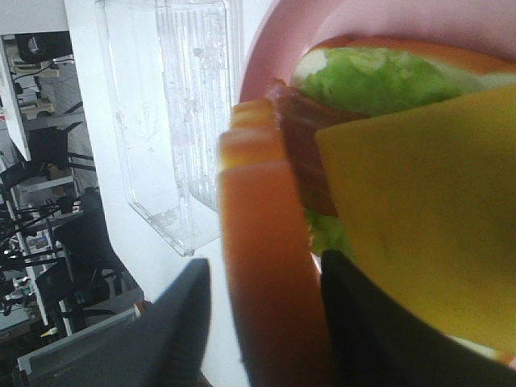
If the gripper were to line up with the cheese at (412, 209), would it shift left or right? right
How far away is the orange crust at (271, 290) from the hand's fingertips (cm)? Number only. 2.5
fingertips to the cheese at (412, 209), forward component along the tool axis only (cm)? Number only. 2.7
